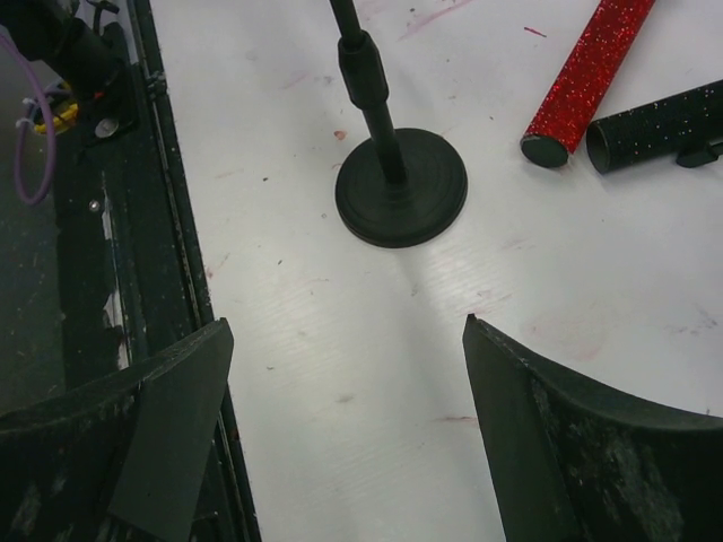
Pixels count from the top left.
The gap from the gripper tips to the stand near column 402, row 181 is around 23 cm.
